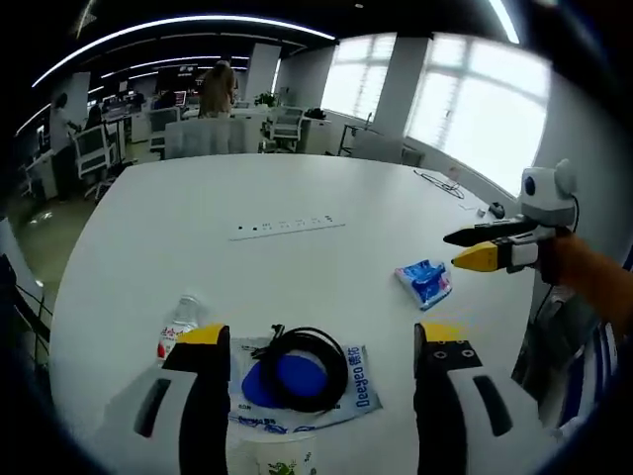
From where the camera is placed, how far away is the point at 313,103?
4155mm

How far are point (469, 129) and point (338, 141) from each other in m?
2.35

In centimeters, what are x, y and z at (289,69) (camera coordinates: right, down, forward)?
(-99.6, -498.5, 476.6)

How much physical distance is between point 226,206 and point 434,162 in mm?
2509

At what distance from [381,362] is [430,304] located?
17.7cm

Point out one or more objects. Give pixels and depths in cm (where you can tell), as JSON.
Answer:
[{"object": "blue tissue pack", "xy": [425, 280], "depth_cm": 38.6}, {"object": "blue packet", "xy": [362, 387], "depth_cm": 20.7}, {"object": "power strip", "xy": [282, 227], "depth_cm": 47.5}, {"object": "coiled black cable", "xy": [297, 358]}, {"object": "water bottle", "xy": [176, 328]}, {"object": "white table", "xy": [325, 188], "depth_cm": 70.9}]

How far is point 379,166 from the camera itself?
3.853 ft

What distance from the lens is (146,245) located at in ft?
1.04

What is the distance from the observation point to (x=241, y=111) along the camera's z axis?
2.63 m

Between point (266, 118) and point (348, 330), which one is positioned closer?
point (348, 330)

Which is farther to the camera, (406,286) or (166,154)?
(166,154)

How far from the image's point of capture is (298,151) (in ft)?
11.00

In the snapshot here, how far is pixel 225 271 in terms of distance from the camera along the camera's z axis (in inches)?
13.12

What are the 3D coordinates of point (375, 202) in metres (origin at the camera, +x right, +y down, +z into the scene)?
(0.186, -0.116, 0.711)

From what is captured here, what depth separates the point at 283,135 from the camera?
9.652 feet

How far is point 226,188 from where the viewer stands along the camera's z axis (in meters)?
0.57

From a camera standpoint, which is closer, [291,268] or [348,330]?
[348,330]

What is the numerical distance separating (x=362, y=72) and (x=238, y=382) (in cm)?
413.3
